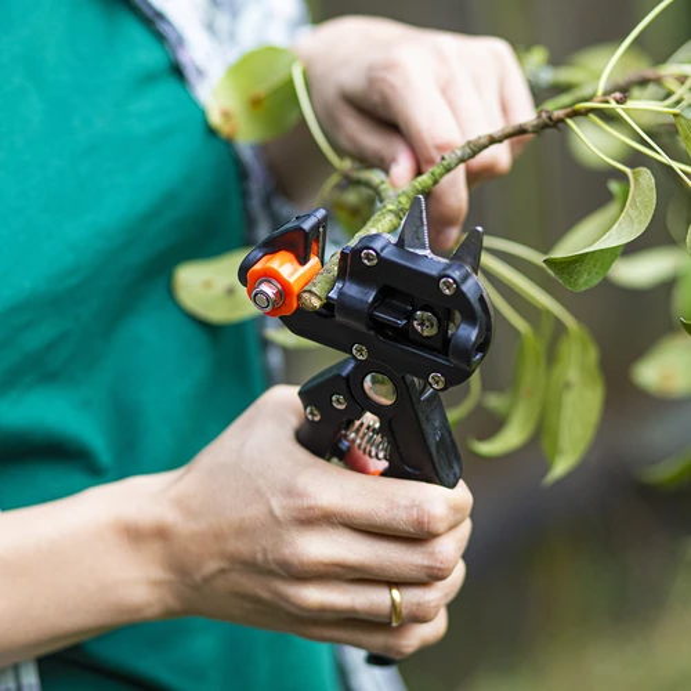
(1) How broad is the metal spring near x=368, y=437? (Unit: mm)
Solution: Best guess: 14 mm.
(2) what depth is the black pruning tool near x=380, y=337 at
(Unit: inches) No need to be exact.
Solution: Roughly 21 in.
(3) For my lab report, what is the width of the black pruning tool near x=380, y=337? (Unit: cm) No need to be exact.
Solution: Somewhere near 8 cm.
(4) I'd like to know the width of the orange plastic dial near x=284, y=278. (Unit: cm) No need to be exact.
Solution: Best guess: 3 cm.
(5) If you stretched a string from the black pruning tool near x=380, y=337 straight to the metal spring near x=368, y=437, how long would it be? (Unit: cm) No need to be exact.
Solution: 8 cm or so.
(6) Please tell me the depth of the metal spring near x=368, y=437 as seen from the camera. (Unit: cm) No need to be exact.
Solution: The depth is 60 cm.
